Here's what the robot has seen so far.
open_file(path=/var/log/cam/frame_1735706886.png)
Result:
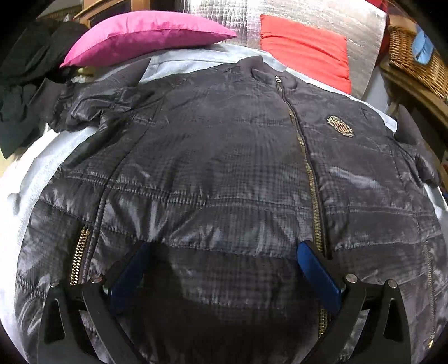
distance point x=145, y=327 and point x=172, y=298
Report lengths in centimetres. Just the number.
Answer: 2.6
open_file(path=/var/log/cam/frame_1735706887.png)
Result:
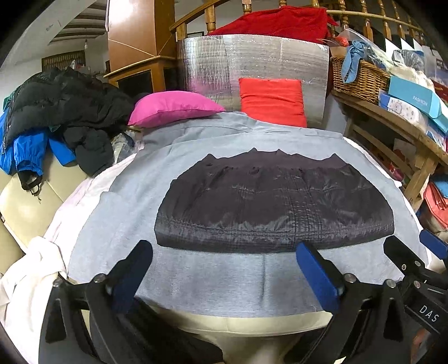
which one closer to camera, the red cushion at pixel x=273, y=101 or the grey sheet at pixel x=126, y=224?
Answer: grey sheet
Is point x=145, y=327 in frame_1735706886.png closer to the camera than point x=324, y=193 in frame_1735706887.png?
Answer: yes
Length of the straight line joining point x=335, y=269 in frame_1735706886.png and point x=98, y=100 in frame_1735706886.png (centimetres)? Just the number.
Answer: 25.3
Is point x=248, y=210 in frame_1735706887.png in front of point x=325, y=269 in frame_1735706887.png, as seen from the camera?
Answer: no
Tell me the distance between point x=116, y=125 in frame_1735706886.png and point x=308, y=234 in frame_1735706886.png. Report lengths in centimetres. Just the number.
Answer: 20.3
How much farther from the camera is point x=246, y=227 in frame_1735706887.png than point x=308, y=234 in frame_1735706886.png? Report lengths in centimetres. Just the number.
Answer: 13.9
